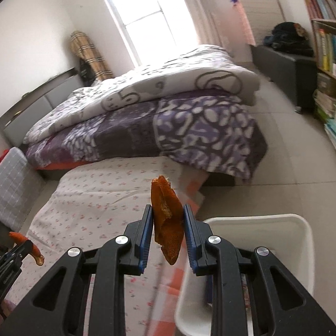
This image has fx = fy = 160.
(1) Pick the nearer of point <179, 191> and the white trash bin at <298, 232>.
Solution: The white trash bin at <298, 232>
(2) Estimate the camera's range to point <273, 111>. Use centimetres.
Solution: Around 86.0 centimetres
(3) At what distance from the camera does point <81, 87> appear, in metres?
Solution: Around 1.926 metres
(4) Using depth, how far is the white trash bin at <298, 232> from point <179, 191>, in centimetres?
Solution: Around 29.0 centimetres
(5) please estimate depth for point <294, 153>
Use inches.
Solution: Around 23.2 inches
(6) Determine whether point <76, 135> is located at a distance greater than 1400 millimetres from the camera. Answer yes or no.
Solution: No
